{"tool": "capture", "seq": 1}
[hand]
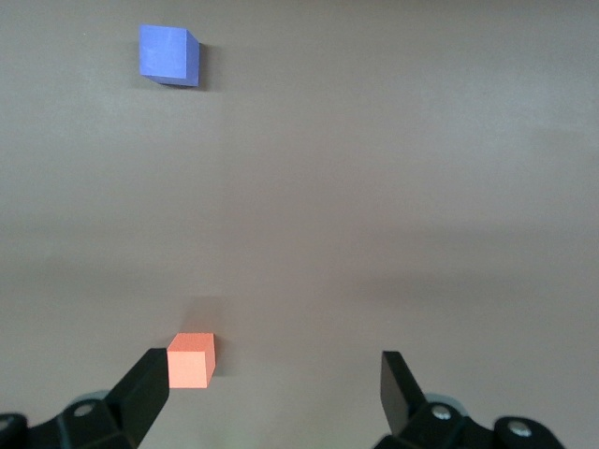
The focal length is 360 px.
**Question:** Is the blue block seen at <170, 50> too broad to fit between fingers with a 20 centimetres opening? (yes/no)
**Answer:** No

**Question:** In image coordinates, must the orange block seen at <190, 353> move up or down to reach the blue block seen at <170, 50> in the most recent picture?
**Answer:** up

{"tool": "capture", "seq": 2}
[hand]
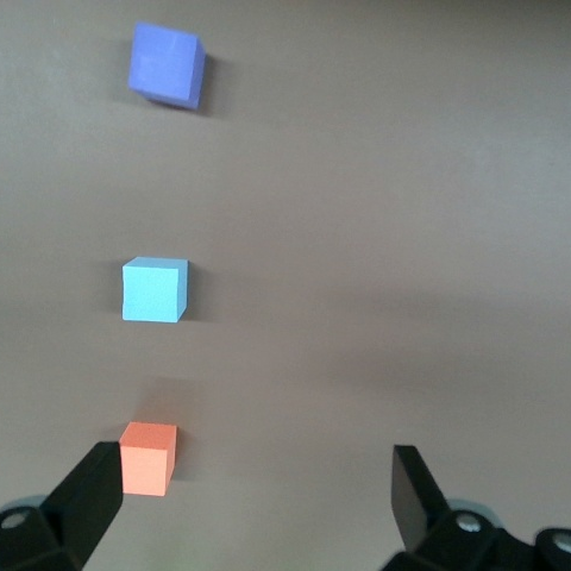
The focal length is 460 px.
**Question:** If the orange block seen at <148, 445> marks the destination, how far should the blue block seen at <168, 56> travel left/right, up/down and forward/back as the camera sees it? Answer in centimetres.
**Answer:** 5.2 to the left, 41.2 down, 10.5 forward

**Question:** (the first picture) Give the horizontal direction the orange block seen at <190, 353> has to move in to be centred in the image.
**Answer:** right

